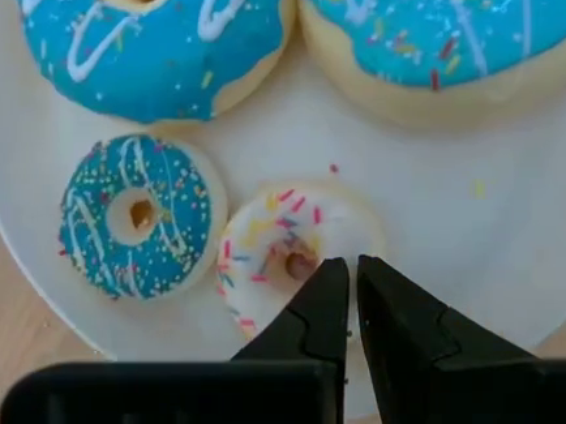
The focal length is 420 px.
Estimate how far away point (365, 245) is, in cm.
11.1
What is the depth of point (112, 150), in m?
0.119
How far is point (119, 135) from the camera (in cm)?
12.6
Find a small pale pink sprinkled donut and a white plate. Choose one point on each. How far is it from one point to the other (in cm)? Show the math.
Small pale pink sprinkled donut: pixel (294, 236), depth ≈ 11.2 cm
White plate: pixel (514, 178), depth ≈ 11.4 cm
Offset across the image ≈ 6.2 cm
Depth offset = 11.4 - 11.2 = 0.2 cm
Distance = √(offset across the image² + depth offset²) = √(6.2² + 0.2²) = 6.2 cm
